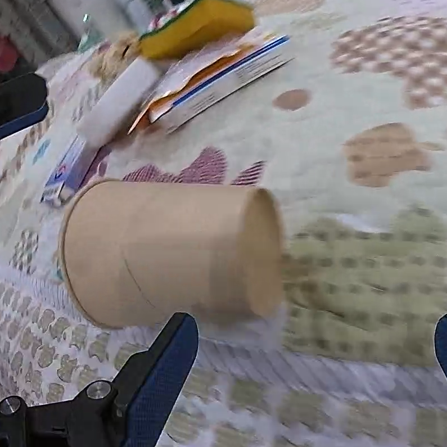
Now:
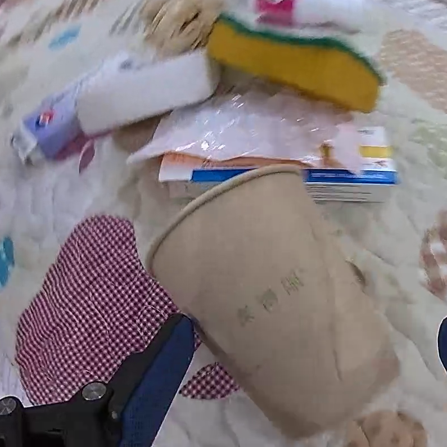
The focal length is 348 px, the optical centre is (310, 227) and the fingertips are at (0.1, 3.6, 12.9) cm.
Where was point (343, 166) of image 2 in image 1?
[254, 47]
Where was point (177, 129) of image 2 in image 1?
[149, 98]
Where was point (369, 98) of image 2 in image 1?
[249, 18]
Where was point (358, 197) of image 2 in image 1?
[276, 62]
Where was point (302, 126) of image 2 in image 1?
[220, 49]
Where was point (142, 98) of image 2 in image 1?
[118, 101]
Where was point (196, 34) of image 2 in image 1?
[132, 54]
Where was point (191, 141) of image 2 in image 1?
[161, 94]
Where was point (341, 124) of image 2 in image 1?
[242, 36]
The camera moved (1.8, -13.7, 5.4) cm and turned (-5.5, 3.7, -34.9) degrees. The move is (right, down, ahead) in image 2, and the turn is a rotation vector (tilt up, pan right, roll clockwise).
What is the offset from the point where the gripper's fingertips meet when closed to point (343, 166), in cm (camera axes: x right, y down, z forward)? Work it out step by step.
In image 1: (254, 47)
Lens distortion: too large to triangulate
Depth by eye ≈ 17.7 cm
Right of the camera = (x - centre x) × depth / focal length = (343 - 310) × 17.7 / 348 = 1.7 cm
Down from the camera = (y - centre y) × depth / focal length = (166 - 227) × 17.7 / 348 = -3.1 cm
From the fingertips = (right, down, depth) - fingertips = (1.7, -3.1, 17.7) - (0.1, 3.6, 12.9) = (1.6, -6.7, 4.8) cm
Between the fingers? no
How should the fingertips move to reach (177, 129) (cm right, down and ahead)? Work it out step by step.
In image 1: (149, 98)
Lens distortion: too large to triangulate
Depth by eye ≈ 17.8 cm
Right of the camera ≈ -7.4 cm
Down from the camera ≈ -5.4 cm
From the fingertips = (right, down, depth) - fingertips = (-7.4, -5.4, 17.8) - (0.1, 3.6, 12.9) = (-7.5, -9.0, 4.9) cm
Between the fingers? no
